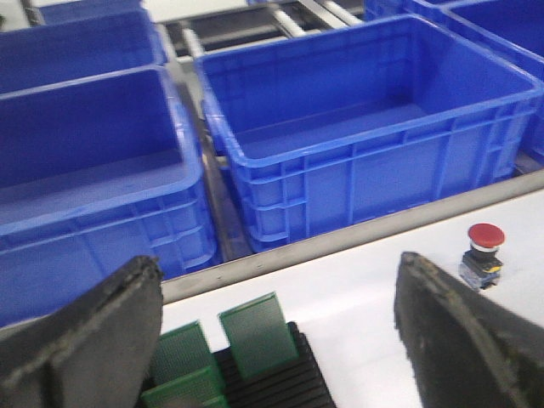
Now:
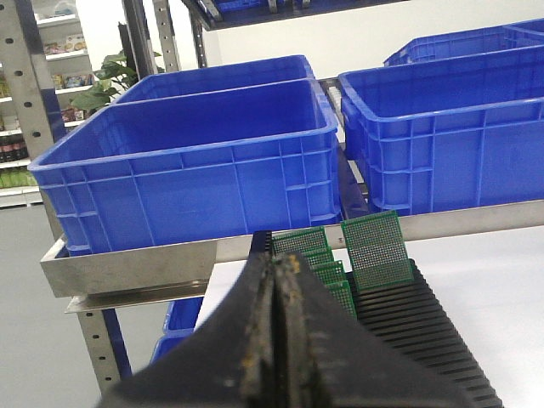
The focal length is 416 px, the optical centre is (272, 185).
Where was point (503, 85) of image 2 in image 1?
[366, 60]
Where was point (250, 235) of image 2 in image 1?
hidden
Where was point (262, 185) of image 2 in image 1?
[119, 247]
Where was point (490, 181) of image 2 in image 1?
[360, 199]
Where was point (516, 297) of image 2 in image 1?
[390, 343]
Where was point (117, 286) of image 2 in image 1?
out of view
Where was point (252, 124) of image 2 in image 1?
[98, 124]
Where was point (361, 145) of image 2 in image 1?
[230, 164]
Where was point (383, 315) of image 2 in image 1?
out of view
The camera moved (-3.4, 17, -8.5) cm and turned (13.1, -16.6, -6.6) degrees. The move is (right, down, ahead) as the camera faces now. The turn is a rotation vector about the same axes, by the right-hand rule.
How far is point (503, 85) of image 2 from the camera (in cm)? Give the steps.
In image 1: (366, 60)
Lens distortion: small
Corrected for the turn = (366, 60) rotated by (-13.1, 16.6, 6.6) degrees = (509, 170)
Shift in y = 170 - 85 = 85 px
Pixels from centre = 170 - 185 = -15 px
Depth = (focal length × move down - pixels from centre × move ahead) / shift = (416 × 17 - (-15) × (-8.5)) / 85 = (7072 - 127.5) / 85 = 6944.5 / 85 = 81.7 cm
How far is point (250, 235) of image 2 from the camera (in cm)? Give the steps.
In image 1: hidden, so can't triangulate
Estimated depth ≈ 60.1 cm
